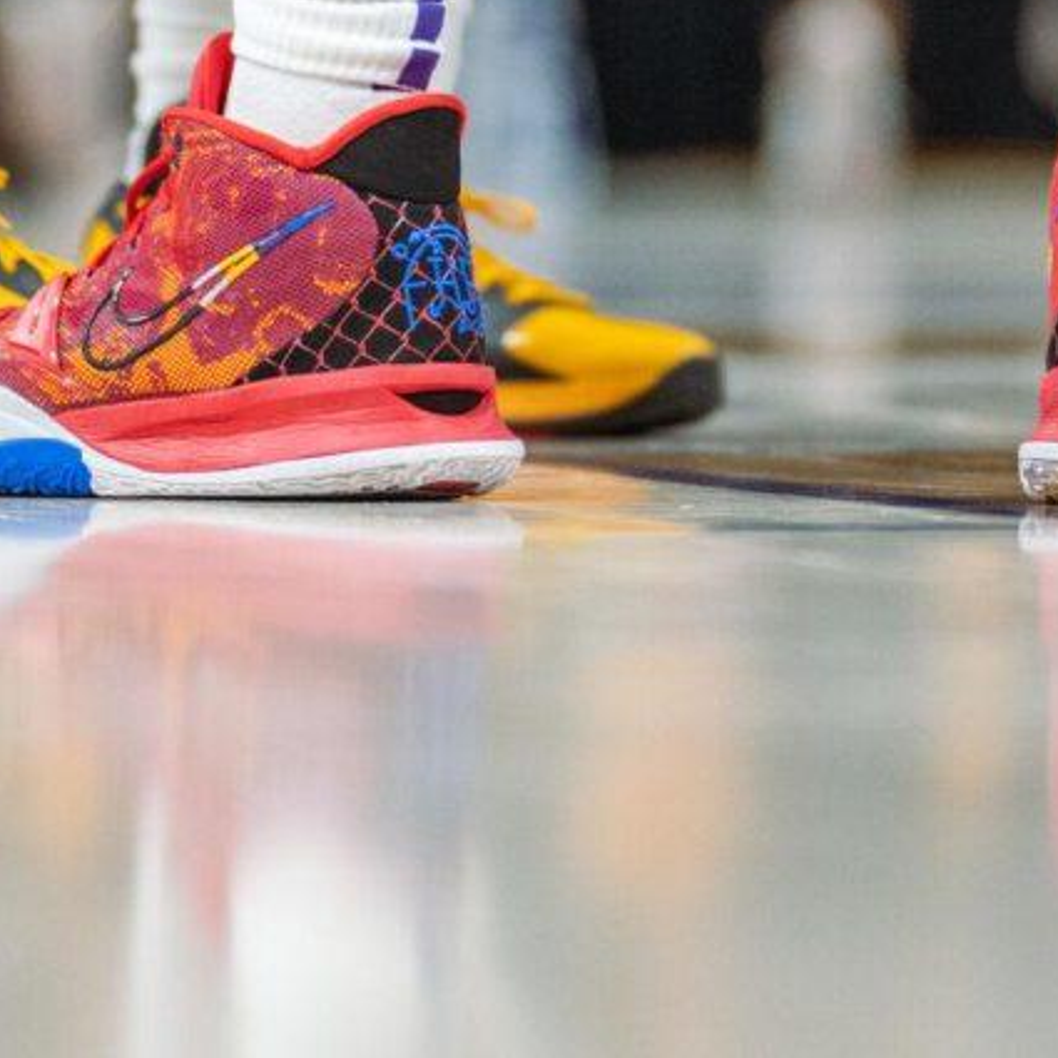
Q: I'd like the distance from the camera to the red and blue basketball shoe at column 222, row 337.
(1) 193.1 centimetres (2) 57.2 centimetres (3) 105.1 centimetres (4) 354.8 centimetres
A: (1)
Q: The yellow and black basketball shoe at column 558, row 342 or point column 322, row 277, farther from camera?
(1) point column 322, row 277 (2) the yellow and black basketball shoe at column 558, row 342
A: (2)
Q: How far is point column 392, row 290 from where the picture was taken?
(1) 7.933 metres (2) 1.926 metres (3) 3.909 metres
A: (2)
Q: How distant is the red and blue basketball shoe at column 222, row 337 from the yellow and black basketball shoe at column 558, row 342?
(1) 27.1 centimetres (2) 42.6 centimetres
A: (2)
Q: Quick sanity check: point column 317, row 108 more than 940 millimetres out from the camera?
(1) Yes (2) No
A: (1)
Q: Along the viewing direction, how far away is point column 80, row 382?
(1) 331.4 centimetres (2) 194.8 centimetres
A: (2)
